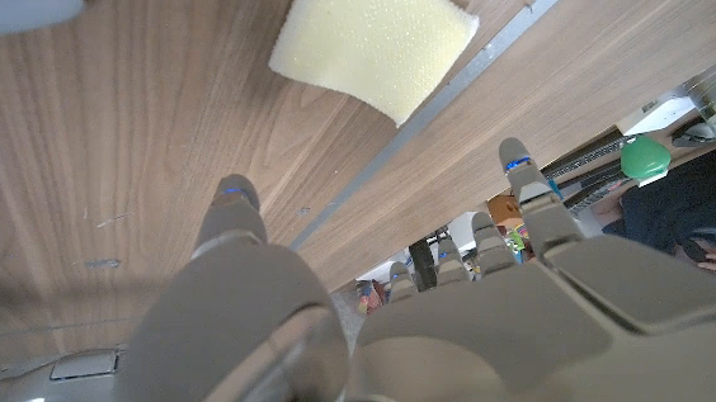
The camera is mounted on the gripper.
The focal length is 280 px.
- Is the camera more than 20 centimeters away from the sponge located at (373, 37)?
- no
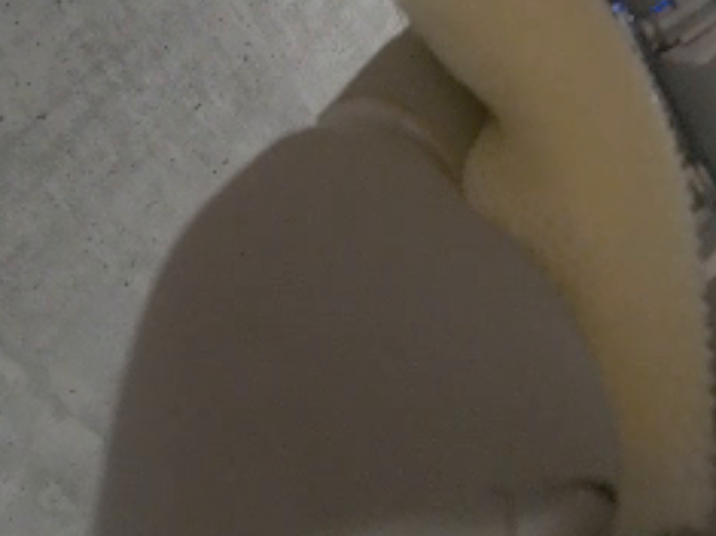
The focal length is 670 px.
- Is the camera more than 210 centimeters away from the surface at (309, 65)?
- no
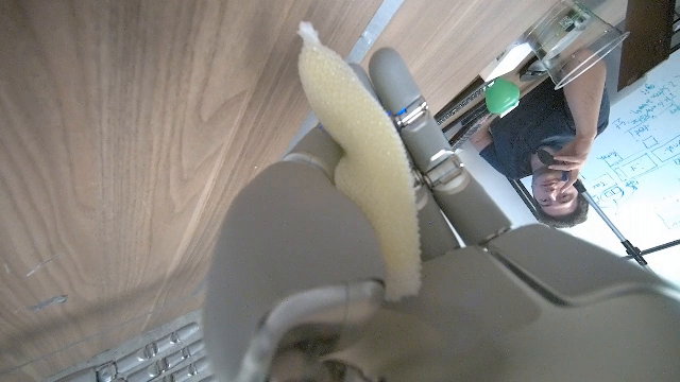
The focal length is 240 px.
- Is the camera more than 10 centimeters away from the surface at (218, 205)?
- yes
